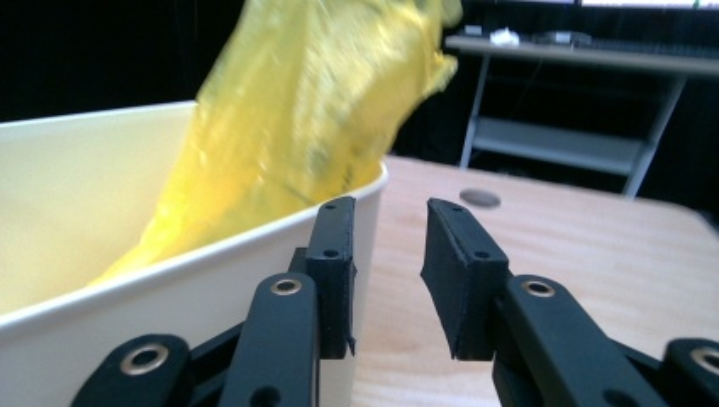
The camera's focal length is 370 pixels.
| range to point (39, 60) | 106.0 centimetres |
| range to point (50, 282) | 22.1 centimetres |
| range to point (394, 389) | 22.1 centimetres |
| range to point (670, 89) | 144.5 centimetres |
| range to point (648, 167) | 165.8 centimetres |
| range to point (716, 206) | 172.0 centimetres |
